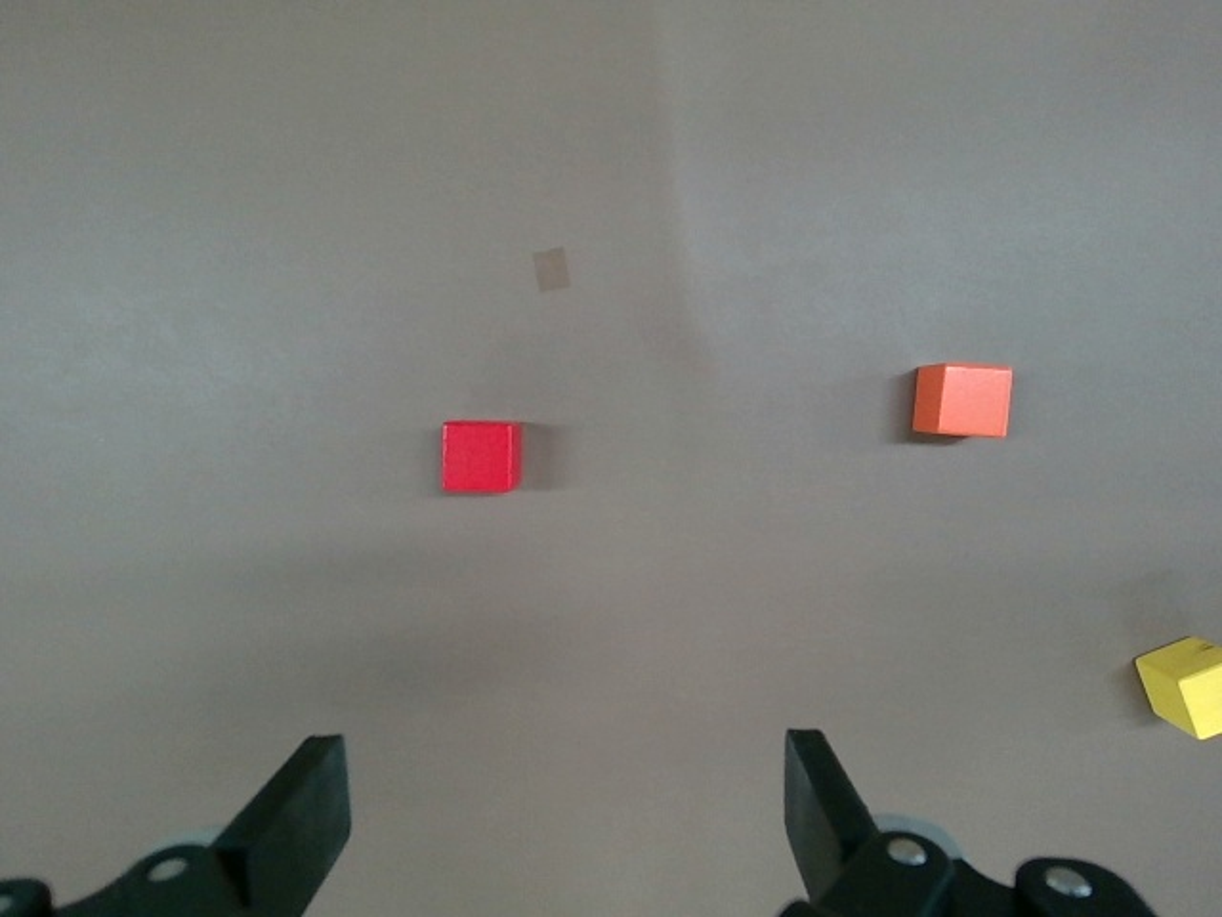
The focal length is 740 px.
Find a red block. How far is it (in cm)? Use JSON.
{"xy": [482, 449], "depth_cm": 52.0}
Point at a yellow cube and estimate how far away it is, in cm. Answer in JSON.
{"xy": [1180, 673], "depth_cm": 54.3}
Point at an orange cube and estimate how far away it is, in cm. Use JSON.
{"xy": [961, 396], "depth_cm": 51.1}
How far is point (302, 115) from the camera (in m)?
0.545
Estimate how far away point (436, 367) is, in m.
0.562
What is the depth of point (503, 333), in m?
0.559
